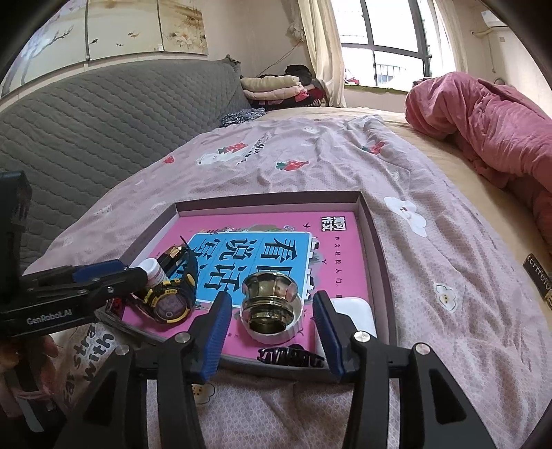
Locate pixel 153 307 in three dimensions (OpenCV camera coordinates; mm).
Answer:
(-105, 57, 157)

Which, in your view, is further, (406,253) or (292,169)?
(292,169)

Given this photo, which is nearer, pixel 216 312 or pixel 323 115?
pixel 216 312

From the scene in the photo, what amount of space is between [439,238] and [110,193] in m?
0.835

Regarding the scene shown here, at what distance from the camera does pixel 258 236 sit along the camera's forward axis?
0.269m

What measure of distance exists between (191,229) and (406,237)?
0.985 feet

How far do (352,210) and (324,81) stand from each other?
241.8cm

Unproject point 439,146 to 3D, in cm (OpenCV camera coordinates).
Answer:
(60.3, -34.8, 53.5)

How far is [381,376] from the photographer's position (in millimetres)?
52

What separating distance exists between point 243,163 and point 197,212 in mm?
223

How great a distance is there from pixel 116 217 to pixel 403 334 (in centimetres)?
54.9

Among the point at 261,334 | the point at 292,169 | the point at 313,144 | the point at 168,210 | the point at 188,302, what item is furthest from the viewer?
the point at 313,144

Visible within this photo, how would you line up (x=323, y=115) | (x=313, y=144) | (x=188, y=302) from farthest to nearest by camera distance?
(x=323, y=115), (x=313, y=144), (x=188, y=302)

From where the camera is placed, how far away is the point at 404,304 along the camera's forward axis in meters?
0.151

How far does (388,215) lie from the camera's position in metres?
0.251

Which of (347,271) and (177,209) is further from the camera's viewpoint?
(177,209)

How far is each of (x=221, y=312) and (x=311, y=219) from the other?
207 millimetres

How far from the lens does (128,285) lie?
13.7 centimetres

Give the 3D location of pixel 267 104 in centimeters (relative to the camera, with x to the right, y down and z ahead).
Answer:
(-5.5, -120.4, 157.7)

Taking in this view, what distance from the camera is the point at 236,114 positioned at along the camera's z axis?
125.7 centimetres

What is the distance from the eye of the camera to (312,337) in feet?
0.498

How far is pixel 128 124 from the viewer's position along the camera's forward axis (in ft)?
2.046

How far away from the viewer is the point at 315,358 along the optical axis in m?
0.118
